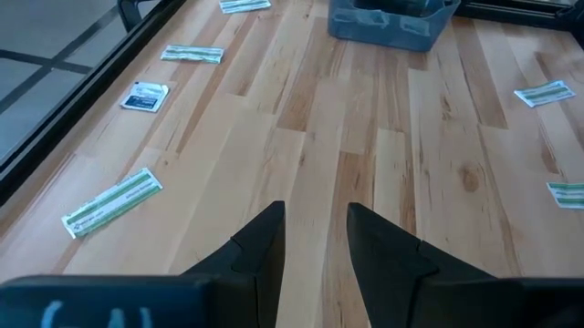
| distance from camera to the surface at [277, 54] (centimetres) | 47.3 |
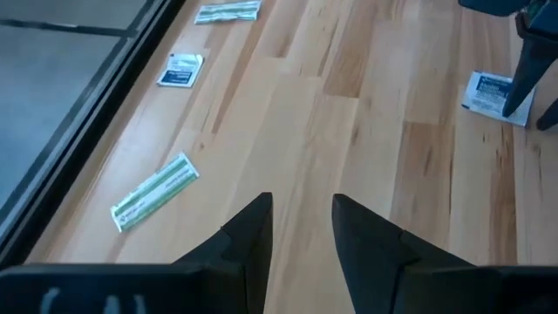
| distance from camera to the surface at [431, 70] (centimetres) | 28.6 |
